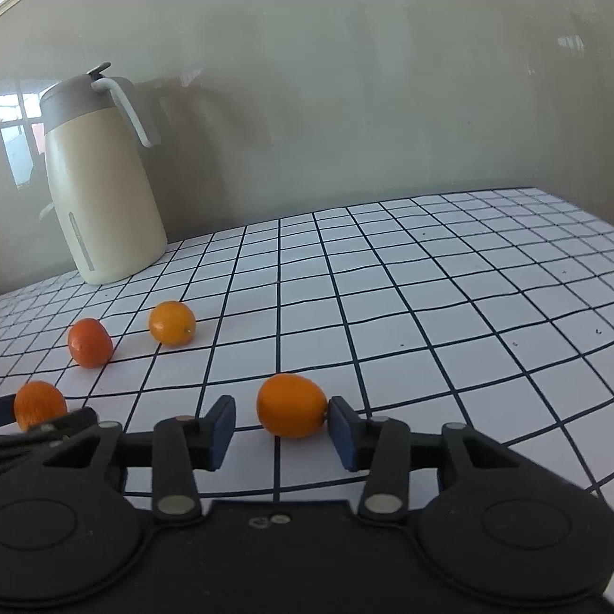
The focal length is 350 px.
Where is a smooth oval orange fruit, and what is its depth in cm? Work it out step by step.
Pixel: (290, 405)
Edge pixels: (287, 437), (295, 374)
Span in the image = √((295 - 287)² + (437 - 374)²) = 64 px
Real span ≈ 2.7 cm
Depth = focal length · real span / span in the image = 350 · 2.7 / 64 = 14.8 cm
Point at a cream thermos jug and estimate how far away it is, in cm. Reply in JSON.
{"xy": [104, 205], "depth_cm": 36.8}
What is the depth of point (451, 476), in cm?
6.7
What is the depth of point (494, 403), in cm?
15.3
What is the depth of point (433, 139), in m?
0.440
